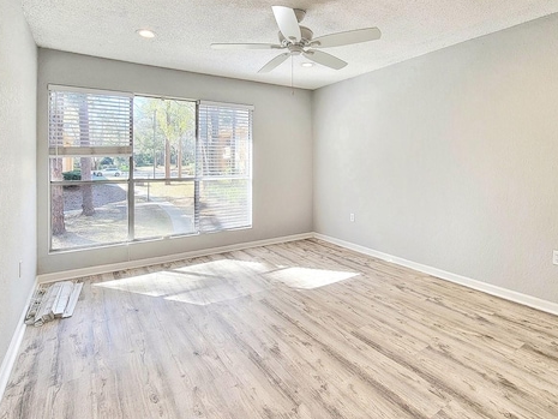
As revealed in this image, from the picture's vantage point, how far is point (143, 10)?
2673 millimetres

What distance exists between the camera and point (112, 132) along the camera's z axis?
404 centimetres

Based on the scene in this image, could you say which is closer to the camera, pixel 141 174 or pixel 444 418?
pixel 444 418

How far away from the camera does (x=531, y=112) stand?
9.30 feet

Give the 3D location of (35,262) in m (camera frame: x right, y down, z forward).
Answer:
(-2.56, 0.55, 3.58)

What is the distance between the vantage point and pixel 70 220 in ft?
13.0

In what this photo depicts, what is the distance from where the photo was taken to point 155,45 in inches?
136

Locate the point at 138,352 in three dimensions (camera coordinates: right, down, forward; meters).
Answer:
(-0.98, 1.00, 2.39)

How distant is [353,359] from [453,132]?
265 centimetres

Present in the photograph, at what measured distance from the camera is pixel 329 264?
431 cm

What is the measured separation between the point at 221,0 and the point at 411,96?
2537mm

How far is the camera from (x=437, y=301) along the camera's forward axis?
10.2ft

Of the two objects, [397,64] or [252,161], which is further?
[252,161]

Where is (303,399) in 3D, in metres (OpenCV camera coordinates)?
(0.14, 1.07, 1.89)

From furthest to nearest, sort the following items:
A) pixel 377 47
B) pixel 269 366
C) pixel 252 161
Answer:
pixel 252 161 > pixel 377 47 > pixel 269 366

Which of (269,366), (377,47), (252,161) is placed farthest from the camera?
(252,161)

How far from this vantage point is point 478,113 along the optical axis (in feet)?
10.6

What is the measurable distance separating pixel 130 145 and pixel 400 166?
3443 millimetres

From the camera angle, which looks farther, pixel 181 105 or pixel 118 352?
pixel 181 105

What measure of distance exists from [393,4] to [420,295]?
104 inches

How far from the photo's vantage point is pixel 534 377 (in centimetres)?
201

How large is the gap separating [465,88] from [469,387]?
2846 millimetres

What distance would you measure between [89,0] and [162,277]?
2.76 m
